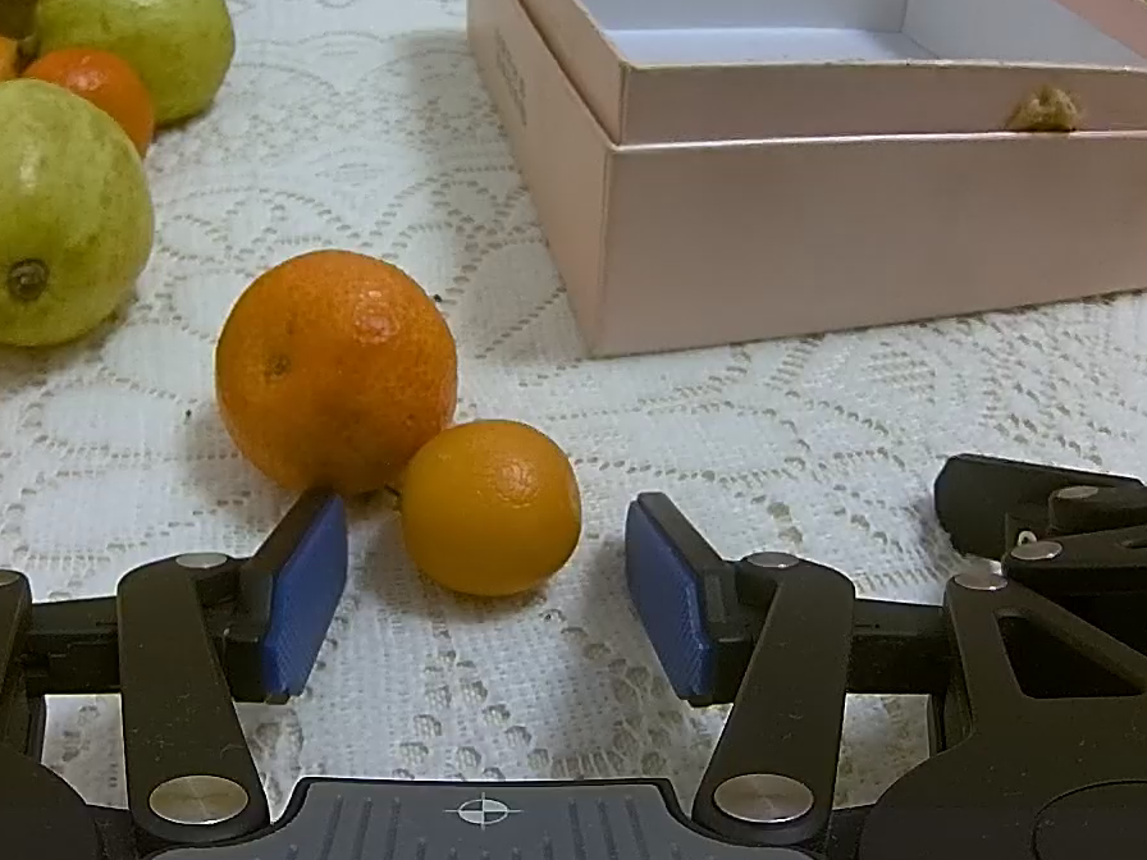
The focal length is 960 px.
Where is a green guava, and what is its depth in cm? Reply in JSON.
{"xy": [30, 211], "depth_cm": 18.1}
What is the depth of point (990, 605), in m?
0.09
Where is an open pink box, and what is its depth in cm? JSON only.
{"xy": [900, 228], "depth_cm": 20.0}
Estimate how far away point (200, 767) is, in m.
0.07
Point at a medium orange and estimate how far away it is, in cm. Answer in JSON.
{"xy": [337, 371], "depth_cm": 15.7}
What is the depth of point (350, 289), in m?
0.16
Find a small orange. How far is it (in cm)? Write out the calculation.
Location: (493, 506)
Endpoints: (484, 420), (497, 601)
Span in pixels = sqrt((497 - 484)**2 + (601 - 420)**2) = 181 px
Actual span ~ 3.0 cm
Depth = focal length * actual span / span in pixels = 960 * 3.0 / 181 = 15.9 cm
